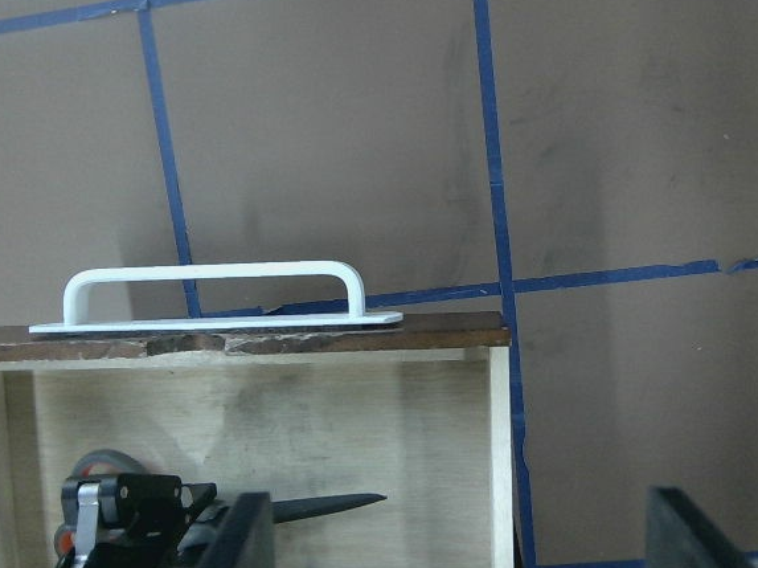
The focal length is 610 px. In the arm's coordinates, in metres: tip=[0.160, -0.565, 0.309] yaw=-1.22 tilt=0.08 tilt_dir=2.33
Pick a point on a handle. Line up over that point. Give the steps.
Handle: at (76, 297)
Where the gripper would land: (454, 362)
Error right in the picture ≈ -0.209 m
Error up in the picture ≈ 0.029 m
Picture right, in the arm's axes = (cos(yaw), sin(yaw)) = (cos(-1.22), sin(-1.22)) = (0.344, -0.939)
Picture up, in the arm's axes = (-sin(yaw), cos(yaw)) = (0.939, 0.344)
Move = error right · picture right + error up · picture up = -0.209 · (0.344, -0.939) + 0.029 · (0.939, 0.344) = (-0.045, 0.206) m
Target = tip + move = (0.160, -0.565) + (-0.045, 0.206) = (0.115, -0.359) m
Length of the move = √((-0.045)² + 0.206²) = 0.211 m
Lined up already (within 0.02 m)? 0.211 ≥ 0.02, so no
